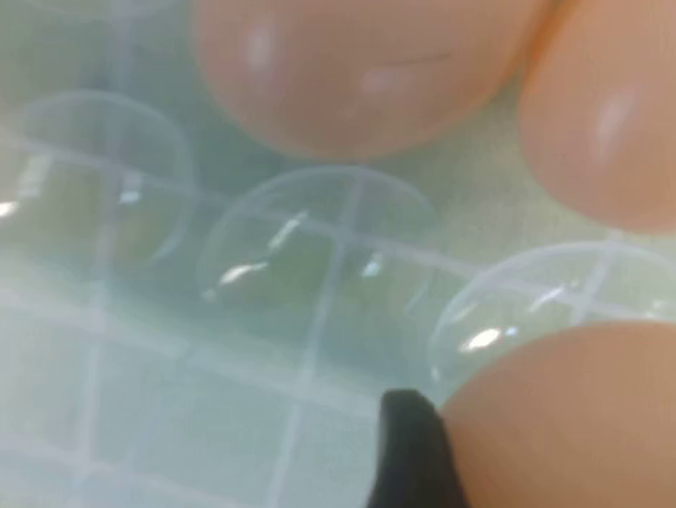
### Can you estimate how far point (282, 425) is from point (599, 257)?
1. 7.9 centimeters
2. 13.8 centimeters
1

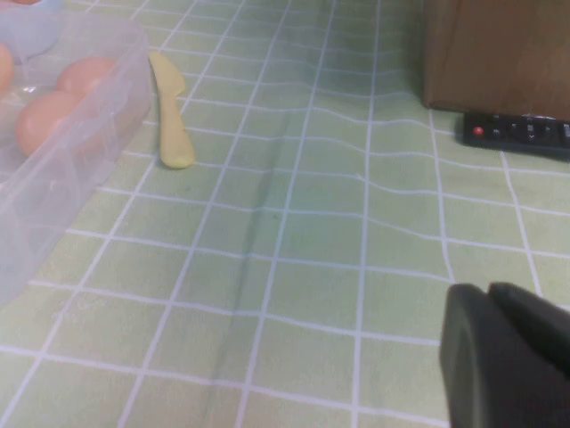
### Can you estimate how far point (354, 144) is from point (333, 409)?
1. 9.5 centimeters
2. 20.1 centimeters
2

